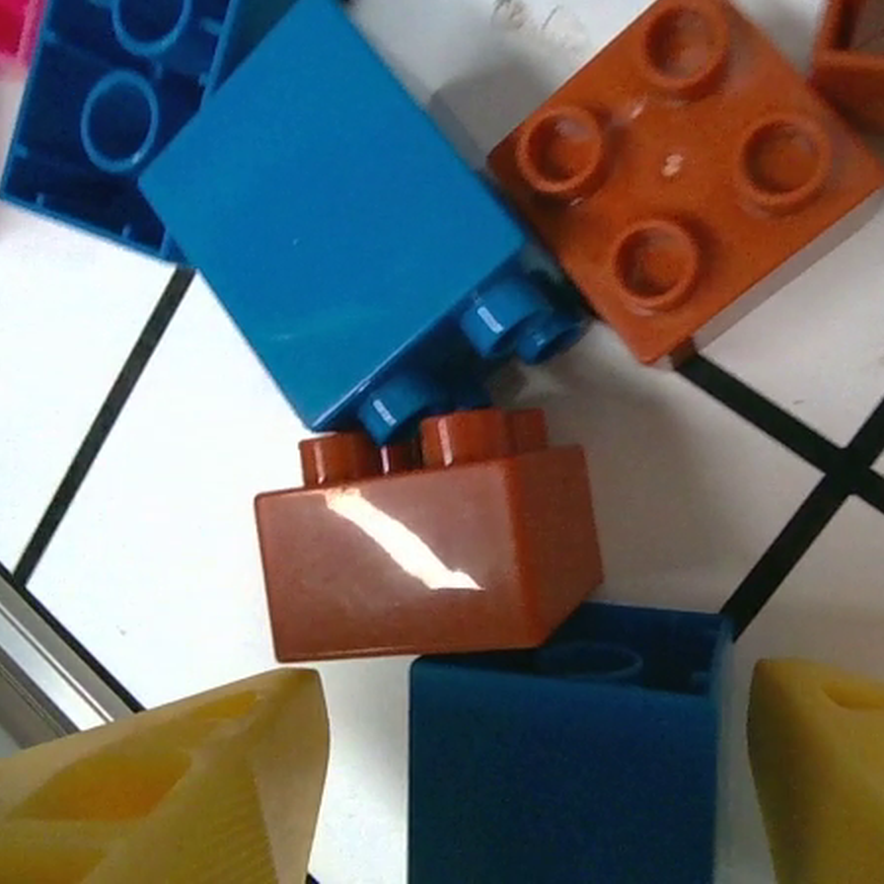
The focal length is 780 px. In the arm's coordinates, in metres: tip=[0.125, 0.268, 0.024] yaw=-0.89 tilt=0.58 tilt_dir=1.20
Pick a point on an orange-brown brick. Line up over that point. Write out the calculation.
Orange-brown brick: at (429, 549)
Spot straight below the gripper: (533, 706)
Error right in the image ~ -0.006 m
Error up in the image ~ 0.020 m
Image right, in the arm's axes = (cos(yaw), sin(yaw)) = (cos(-0.89), sin(-0.89)) = (0.629, -0.777)
Image up, in the arm's axes = (-sin(yaw), cos(yaw)) = (0.777, 0.629)
Move = error right * image right + error up * image up = -0.006 * (0.629, -0.777) + 0.020 * (0.777, 0.629) = (0.012, 0.017) m
Target = tip + move = (0.125, 0.268) + (0.012, 0.017) = (0.137, 0.285) m
Length of the move = sqrt(0.012**2 + 0.017**2) = 0.021 m
Already lined up (within 0.02 m)? 0.021 >= 0.02, so no
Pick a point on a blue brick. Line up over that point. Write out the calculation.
Blue brick: at (567, 758)
Spot straight below the gripper: (533, 706)
Error right in the image ~ 0.008 m
Error up in the image ~ 0.001 m
Image right, in the arm's axes = (cos(yaw), sin(yaw)) = (cos(-0.89), sin(-0.89)) = (0.629, -0.777)
Image up, in the arm's axes = (-sin(yaw), cos(yaw)) = (0.777, 0.629)
Move = error right * image right + error up * image up = 0.008 * (0.629, -0.777) + 0.001 * (0.777, 0.629) = (0.006, -0.006) m
Target = tip + move = (0.125, 0.268) + (0.006, -0.006) = (0.131, 0.262) m
Length of the move = sqrt(0.006**2 + (-0.006)**2) = 0.008 m
Already lined up (within 0.02 m)? 0.008 < 0.02, so yes
